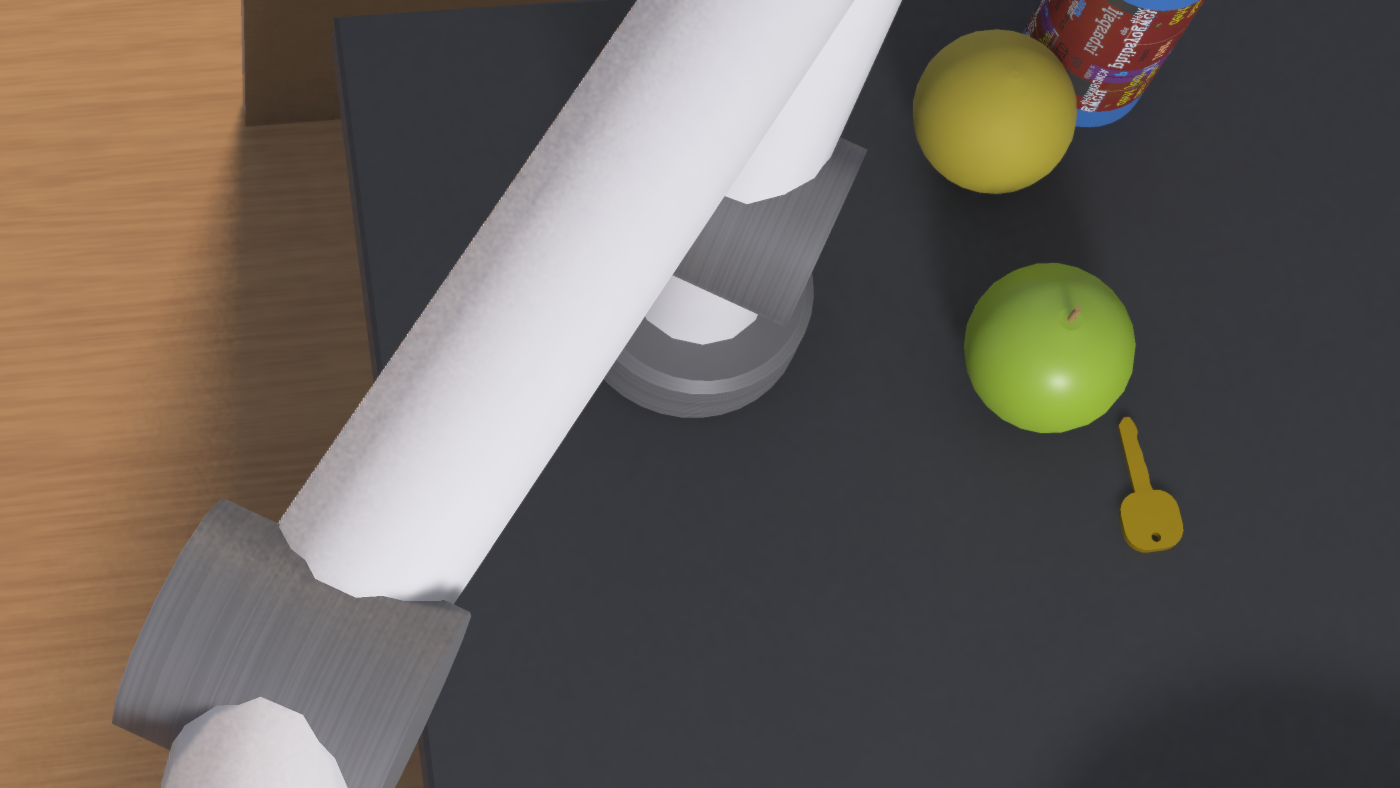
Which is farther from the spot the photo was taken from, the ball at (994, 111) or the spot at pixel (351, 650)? ball at (994, 111)
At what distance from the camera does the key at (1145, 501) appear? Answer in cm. 110.8
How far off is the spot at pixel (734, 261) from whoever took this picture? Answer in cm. 97.7
